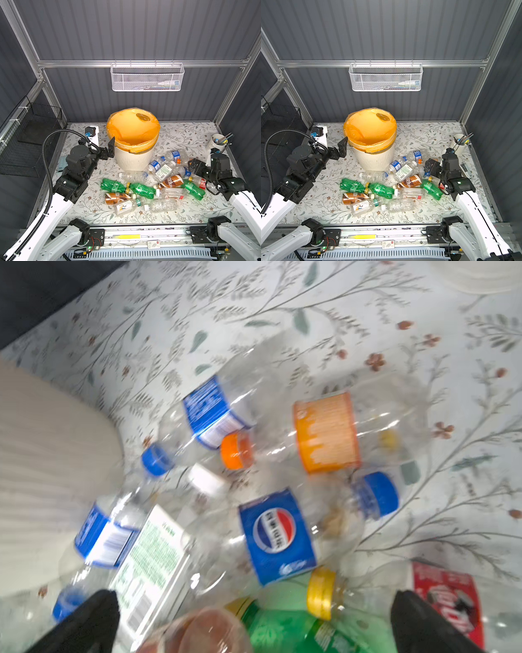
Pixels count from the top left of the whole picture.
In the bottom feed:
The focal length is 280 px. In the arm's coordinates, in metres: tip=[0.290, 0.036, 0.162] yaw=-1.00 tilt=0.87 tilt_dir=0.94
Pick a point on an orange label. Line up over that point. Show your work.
Orange label: pixel (327, 433)
Going straight down, the gripper lands at: (320, 574)
Offset right in the picture ≈ 0.016 m
Offset up in the picture ≈ 0.087 m
Picture right, in the arm's axes = (cos(yaw), sin(yaw)) = (cos(-1.00), sin(-1.00)) = (0.540, -0.841)
Picture up, in the arm's axes = (-sin(yaw), cos(yaw)) = (0.841, 0.540)
Move = offset right × picture right + offset up × picture up = 0.016 × (0.540, -0.841) + 0.087 × (0.841, 0.540) = (0.082, 0.034) m
New position = tip + move = (0.290, 0.036) + (0.082, 0.034) = (0.372, 0.070) m
Distance to move = √(0.082² + 0.034²) = 0.089 m
Lined up before moving (within 0.02 m)? 0.089 ≥ 0.02, so no
